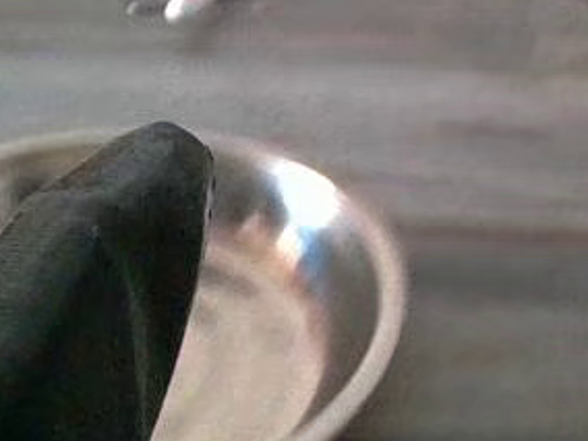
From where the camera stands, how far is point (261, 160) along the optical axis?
24.7 cm

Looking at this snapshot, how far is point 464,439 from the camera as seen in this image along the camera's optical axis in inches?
7.83

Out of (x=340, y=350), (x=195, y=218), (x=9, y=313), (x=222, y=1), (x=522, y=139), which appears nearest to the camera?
(x=9, y=313)

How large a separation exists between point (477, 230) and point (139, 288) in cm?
20.1

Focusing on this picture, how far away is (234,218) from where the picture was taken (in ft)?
0.815

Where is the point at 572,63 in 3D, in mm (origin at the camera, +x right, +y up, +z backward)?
(135, 76, -390)

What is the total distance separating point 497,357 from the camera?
22.1 centimetres

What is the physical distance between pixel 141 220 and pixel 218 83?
0.281 m

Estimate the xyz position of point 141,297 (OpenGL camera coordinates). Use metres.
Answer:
(-0.014, -0.007, -0.082)

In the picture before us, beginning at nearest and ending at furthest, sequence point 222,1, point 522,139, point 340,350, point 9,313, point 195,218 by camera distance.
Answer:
point 9,313 < point 195,218 < point 340,350 < point 522,139 < point 222,1

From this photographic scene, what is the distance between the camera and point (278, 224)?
0.240 m

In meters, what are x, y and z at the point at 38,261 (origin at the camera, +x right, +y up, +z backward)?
(-0.020, -0.003, -0.070)

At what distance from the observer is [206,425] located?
0.201 m

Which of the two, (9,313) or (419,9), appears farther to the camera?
(419,9)

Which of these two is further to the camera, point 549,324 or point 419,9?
point 419,9

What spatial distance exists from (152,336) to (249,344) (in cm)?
13.7

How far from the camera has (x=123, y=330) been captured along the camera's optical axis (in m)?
0.078

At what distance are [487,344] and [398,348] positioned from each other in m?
0.024

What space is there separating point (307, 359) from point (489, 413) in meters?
0.047

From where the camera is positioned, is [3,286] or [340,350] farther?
[340,350]

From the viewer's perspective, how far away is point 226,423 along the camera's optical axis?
20.2 centimetres

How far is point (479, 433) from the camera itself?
0.200 m

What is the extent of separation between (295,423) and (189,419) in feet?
0.079
